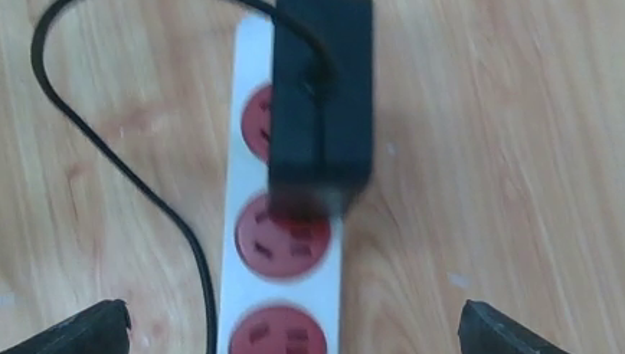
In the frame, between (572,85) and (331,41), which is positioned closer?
(331,41)

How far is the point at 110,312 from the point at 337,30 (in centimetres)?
10.5

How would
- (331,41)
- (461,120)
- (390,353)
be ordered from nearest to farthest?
1. (331,41)
2. (390,353)
3. (461,120)

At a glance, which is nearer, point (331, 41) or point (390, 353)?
point (331, 41)

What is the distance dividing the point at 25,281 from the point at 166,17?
13.3cm

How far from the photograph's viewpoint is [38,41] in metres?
0.285

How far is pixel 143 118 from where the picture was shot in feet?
0.917

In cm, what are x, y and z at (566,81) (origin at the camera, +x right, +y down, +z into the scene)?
(11.6, -4.3, 28.6)

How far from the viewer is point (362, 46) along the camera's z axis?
0.189 meters

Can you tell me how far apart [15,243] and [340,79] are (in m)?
0.168

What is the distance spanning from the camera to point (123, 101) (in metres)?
0.281

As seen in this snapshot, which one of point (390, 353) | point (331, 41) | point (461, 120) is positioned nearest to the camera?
point (331, 41)

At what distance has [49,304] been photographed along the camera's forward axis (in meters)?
0.258

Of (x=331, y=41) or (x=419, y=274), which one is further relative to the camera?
(x=419, y=274)

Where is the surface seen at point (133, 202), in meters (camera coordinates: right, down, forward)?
(-0.078, 0.011, 0.270)

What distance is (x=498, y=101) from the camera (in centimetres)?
28.3

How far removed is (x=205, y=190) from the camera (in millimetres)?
272

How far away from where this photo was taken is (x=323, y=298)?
0.760 feet

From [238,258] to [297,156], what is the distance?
72 millimetres

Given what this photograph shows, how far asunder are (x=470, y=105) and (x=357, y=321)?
0.109 metres

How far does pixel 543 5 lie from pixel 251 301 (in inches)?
7.61

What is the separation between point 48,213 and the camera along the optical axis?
0.268 m

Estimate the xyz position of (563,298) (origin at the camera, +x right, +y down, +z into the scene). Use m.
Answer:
(0.108, 0.052, 0.262)
